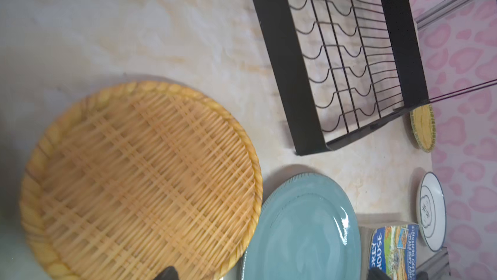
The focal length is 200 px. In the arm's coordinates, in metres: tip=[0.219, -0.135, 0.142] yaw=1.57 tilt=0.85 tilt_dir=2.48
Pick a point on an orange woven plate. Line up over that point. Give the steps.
Orange woven plate: at (139, 188)
Going straight down, the gripper lands at: (198, 241)
Error right in the image ≈ -0.050 m
Error up in the image ≈ 0.046 m
Image right, in the arm's axes = (cos(yaw), sin(yaw)) = (cos(1.57), sin(1.57)) = (0.001, 1.000)
Image up, in the arm's axes = (-sin(yaw), cos(yaw)) = (-1.000, 0.001)
Move = error right · image right + error up · image up = -0.050 · (0.001, 1.000) + 0.046 · (-1.000, 0.001) = (-0.046, -0.050) m
New position = tip + move = (0.219, -0.135) + (-0.046, -0.050) = (0.173, -0.185) m
Length of the move = √((-0.046)² + (-0.050)²) = 0.068 m
Already lined up (within 0.02 m)? 0.068 ≥ 0.02, so no
